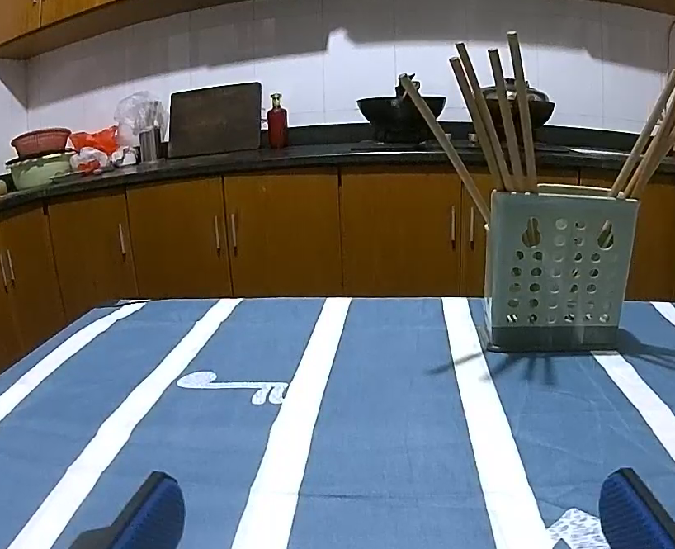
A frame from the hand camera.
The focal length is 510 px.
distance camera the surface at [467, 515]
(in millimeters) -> 239
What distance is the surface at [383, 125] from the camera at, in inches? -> 69.3
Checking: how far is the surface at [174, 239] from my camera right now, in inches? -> 67.2
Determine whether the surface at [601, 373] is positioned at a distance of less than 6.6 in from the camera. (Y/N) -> N
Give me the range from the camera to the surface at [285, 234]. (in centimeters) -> 165.2
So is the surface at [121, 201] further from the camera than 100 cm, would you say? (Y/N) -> Y
